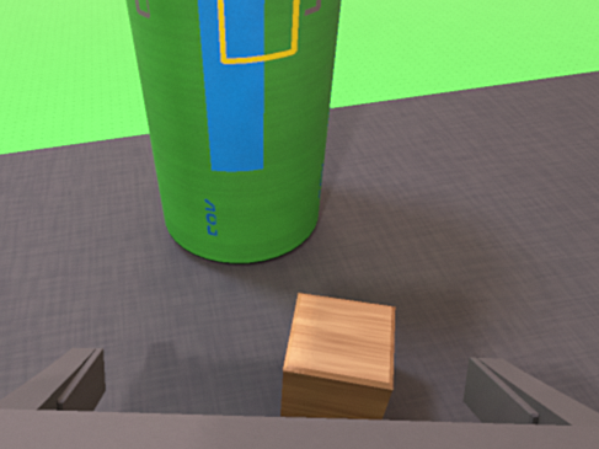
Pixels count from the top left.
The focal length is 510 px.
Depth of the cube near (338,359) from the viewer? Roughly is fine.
About 136 millimeters
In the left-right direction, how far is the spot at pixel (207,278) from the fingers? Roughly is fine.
Left 25 millimeters
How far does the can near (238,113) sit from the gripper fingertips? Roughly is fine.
About 78 millimeters
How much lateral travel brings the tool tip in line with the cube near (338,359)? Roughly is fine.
Right 16 millimeters
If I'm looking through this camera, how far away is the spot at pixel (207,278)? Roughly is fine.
About 198 millimeters
